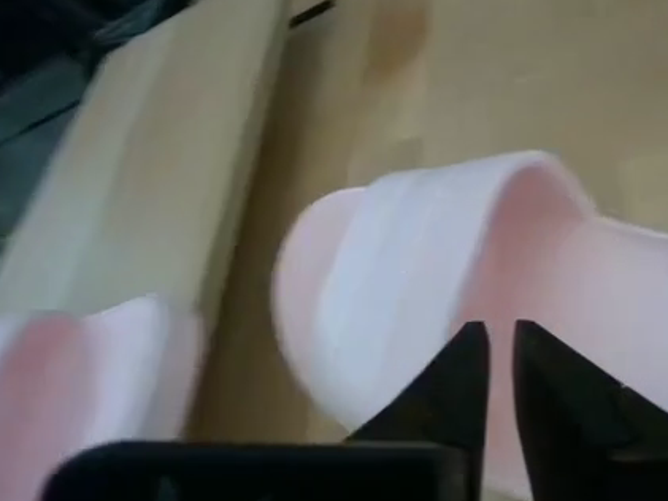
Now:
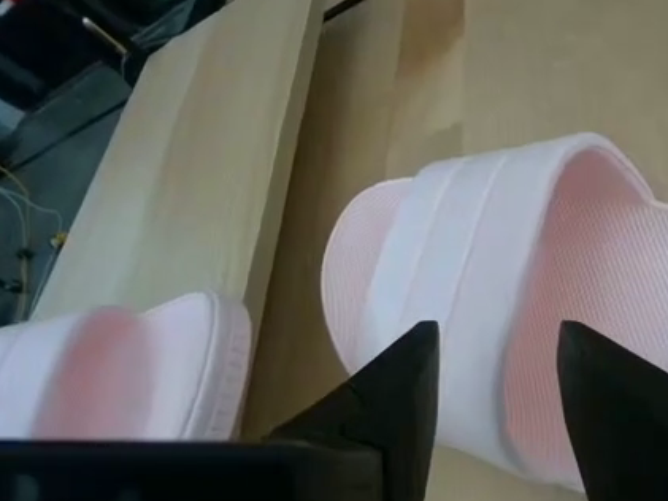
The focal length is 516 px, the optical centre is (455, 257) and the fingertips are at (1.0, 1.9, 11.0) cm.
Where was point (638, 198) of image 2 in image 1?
[578, 213]
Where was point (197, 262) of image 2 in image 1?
[149, 266]
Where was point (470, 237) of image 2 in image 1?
[417, 247]
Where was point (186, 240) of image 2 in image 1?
[139, 243]
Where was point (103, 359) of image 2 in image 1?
[43, 364]
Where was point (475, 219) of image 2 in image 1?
[422, 230]
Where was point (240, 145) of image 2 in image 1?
[198, 150]
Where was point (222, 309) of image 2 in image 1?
[170, 315]
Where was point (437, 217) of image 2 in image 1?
[386, 228]
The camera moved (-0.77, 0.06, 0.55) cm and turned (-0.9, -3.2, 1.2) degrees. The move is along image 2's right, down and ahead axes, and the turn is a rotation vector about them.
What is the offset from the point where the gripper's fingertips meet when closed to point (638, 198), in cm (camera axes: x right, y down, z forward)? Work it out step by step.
Match in image 1: (578, 213)
Lens distortion: small
Corrected for the turn = (578, 213) rotated by (0.9, 3.2, -1.2) degrees = (608, 201)
Disparity in x = 608 - 638 = -30 px
Pixels from centre = 608 - 455 = 153 px
Depth = (focal length · move right - pixels from centre · move ahead) / disparity = (516 · (-0.77) - 153 · 0.55) / (-30) = (-397.32 - 84.15) / (-30) = -481.47 / (-30) = 16.0 cm
Right of the camera = (x - centre x) · depth / focal length = (638 - 455) · 16.0 / 516 = 5.7 cm
Down from the camera = (y - centre y) · depth / focal length = (198 - 257) · 16.0 / 516 = -1.8 cm
From the fingertips = (right, down, depth) - fingertips = (5.7, -1.8, 16.0) - (1.0, 1.9, 11.0) = (4.7, -3.7, 5.0) cm
Is that point where the fingertips would close? no
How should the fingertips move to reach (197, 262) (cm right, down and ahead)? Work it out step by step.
Match in image 1: (149, 266)
Lens distortion: small
Corrected for the turn = (149, 266) rotated by (0.9, 3.2, -1.2) degrees = (187, 264)
Disparity in x = 187 - 197 = -10 px
Pixels from centre = 187 - 455 = -268 px
Depth = (focal length · move right - pixels from centre · move ahead) / disparity = (516 · (-0.77) - (-268) · 0.55) / (-10) = (-397.32 - (-147.4)) / (-10) = -249.92 / (-10) = 25.0 cm
Right of the camera = (x - centre x) · depth / focal length = (197 - 455) · 25.0 / 516 = -12.5 cm
Down from the camera = (y - centre y) · depth / focal length = (262 - 257) · 25.0 / 516 = 0.2 cm
From the fingertips = (right, down, depth) - fingertips = (-12.5, 0.2, 25.0) - (1.0, 1.9, 11.0) = (-13.5, -1.7, 14.0) cm
Is that point where the fingertips would close? no
